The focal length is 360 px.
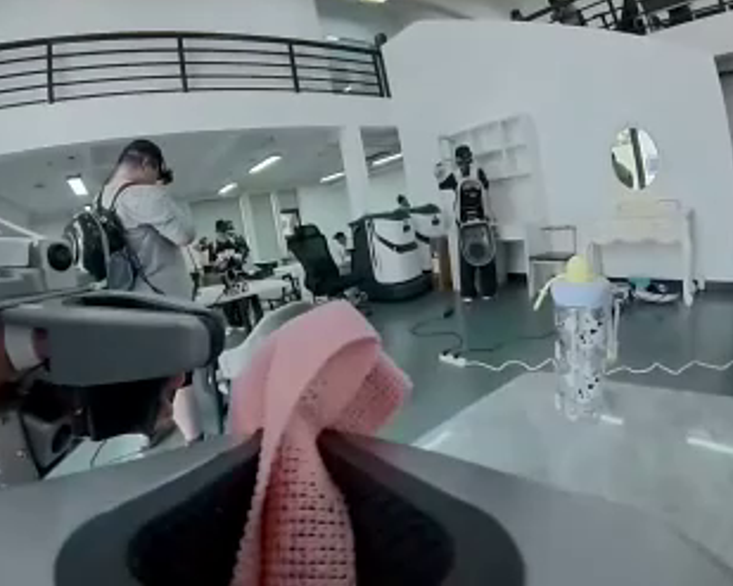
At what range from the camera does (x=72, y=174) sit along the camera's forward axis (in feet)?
10.945

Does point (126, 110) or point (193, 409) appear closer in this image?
point (193, 409)

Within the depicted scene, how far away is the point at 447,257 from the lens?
4399 mm

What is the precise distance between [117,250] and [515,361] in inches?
93.60

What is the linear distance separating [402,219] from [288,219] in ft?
6.993

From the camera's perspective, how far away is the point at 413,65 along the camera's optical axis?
432.5cm

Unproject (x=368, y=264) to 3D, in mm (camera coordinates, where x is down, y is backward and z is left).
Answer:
(-333, -4233, -34)

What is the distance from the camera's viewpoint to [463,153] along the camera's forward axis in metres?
3.385

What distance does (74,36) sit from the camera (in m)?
2.408

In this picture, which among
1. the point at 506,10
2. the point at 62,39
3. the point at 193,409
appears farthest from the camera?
the point at 506,10

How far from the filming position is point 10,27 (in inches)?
76.99

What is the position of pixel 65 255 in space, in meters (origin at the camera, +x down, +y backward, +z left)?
(-0.018, -0.156, 0.167)

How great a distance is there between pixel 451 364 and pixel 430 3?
5.951 m

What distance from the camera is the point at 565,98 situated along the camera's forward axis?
316.3 cm

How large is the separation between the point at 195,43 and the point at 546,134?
4.053 m

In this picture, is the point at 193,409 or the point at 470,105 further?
the point at 470,105

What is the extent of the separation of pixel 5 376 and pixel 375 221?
4077 mm

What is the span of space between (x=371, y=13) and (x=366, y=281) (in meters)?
4.411

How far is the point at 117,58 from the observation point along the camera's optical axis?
2766 mm

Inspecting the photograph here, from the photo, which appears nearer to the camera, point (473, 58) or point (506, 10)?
point (473, 58)

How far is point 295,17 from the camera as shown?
3.976 metres

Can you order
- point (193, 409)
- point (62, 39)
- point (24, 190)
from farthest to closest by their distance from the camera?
point (24, 190) > point (62, 39) > point (193, 409)

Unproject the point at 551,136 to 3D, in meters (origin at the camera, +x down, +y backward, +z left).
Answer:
(-1.551, -3.383, -1.955)
